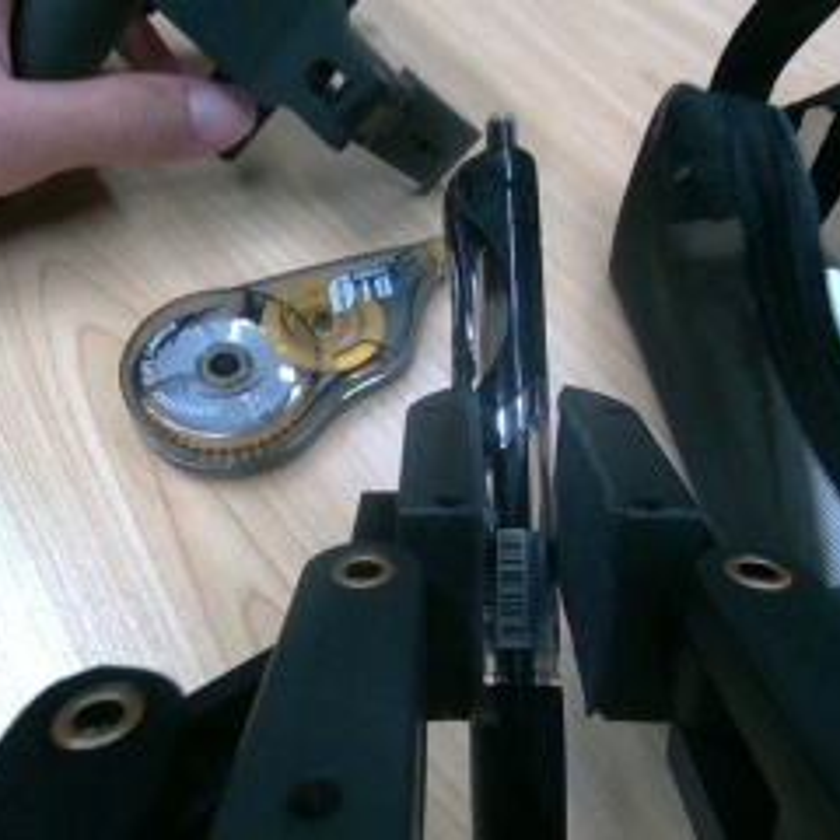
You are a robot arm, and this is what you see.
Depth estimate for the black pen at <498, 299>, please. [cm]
The black pen at <498, 299> sits about 11.7 centimetres away.

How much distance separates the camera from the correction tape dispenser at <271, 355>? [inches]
The camera is 7.3 inches from the correction tape dispenser at <271, 355>.

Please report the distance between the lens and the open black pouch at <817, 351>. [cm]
11.5 centimetres, roughly.

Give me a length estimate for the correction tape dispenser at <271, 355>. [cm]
Somewhere around 7.1 centimetres.

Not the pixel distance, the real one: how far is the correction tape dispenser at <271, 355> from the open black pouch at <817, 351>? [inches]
They're about 4.8 inches apart.

